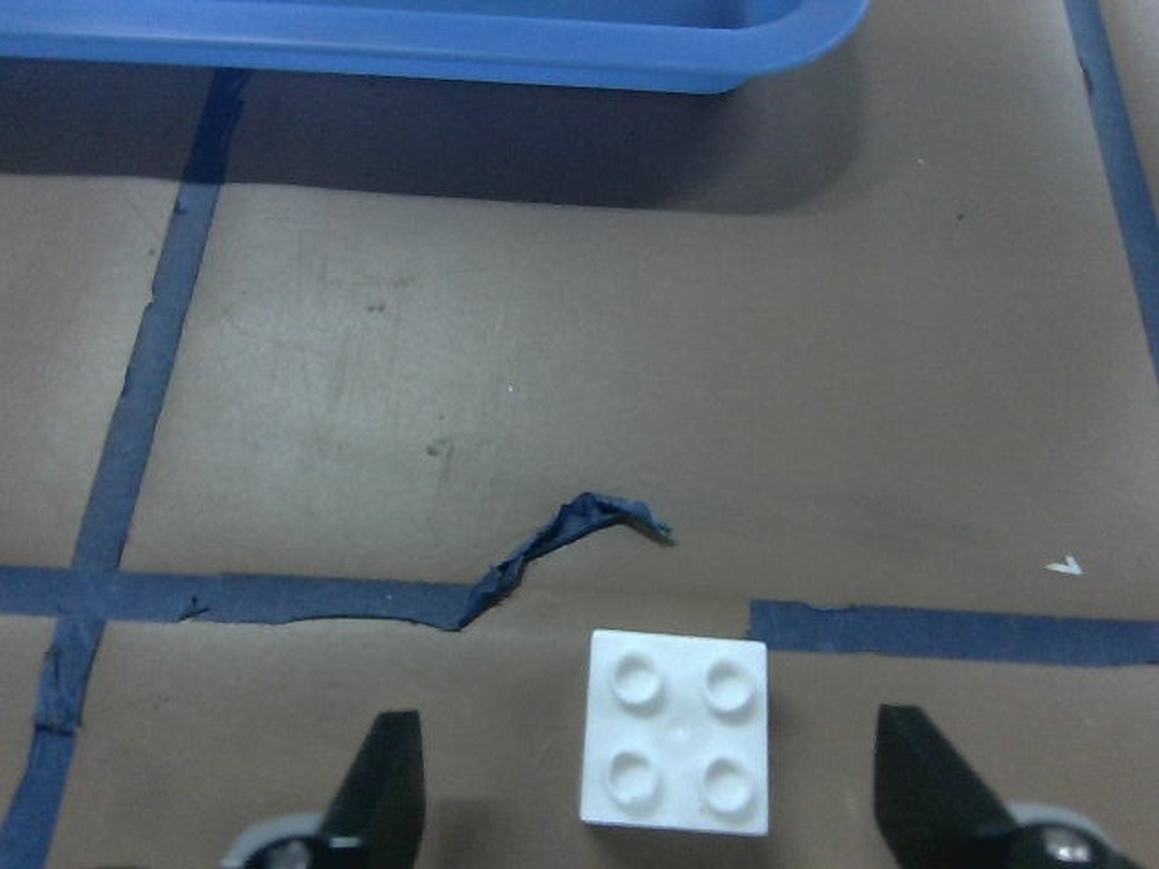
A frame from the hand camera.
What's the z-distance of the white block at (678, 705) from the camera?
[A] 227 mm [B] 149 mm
B

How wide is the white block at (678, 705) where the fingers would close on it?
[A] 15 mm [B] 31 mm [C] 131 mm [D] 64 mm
B

